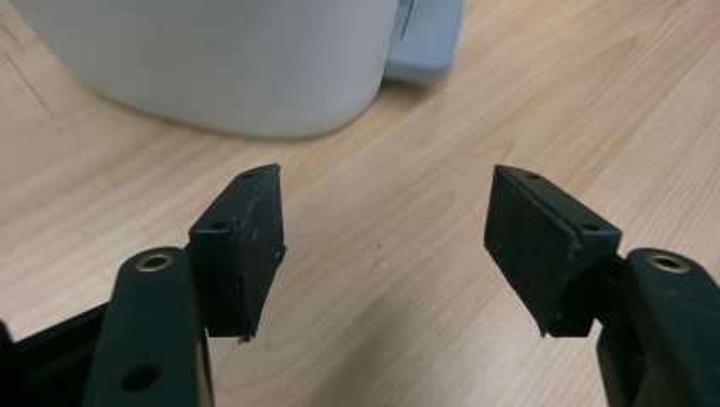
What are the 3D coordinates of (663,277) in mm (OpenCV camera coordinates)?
(54, 13, 65)

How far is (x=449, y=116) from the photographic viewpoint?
0.660ft

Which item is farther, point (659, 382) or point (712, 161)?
point (712, 161)

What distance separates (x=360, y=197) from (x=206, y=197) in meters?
0.071

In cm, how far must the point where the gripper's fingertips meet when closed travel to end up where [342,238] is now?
5.4

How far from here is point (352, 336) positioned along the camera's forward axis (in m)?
0.141

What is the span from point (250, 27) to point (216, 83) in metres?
0.035

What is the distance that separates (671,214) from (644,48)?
0.132 m

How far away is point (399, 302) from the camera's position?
5.84 inches

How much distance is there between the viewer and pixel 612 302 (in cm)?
7.2

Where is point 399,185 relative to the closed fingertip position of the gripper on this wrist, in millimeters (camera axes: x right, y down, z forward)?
(9, -11, 65)

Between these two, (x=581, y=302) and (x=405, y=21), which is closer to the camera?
(x=581, y=302)

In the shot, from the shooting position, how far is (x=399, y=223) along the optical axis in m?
0.167

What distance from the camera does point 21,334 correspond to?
134 millimetres

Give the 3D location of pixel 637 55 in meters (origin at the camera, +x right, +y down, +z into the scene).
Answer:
(0.181, -0.097, 0.238)

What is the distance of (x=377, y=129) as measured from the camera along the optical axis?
0.634 feet

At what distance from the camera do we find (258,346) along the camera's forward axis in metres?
0.137

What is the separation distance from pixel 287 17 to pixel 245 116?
0.184 ft

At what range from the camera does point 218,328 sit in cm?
8.2

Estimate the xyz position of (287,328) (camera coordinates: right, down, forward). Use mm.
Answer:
(-28, 48, 141)

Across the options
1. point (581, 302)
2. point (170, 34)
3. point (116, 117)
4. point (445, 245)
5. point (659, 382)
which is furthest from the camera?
point (116, 117)

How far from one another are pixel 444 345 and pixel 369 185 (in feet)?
0.253

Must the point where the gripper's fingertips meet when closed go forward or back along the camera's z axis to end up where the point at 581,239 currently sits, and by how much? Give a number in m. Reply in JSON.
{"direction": "back", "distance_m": 0.039}

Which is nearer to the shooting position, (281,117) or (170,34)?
(170,34)

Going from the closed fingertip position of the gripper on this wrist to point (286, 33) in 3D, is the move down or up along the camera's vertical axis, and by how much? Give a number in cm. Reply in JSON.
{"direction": "up", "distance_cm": 6.4}

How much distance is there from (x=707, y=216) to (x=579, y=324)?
0.511ft

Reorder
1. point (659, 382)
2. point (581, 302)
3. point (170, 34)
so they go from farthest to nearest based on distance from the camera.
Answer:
point (170, 34) → point (581, 302) → point (659, 382)
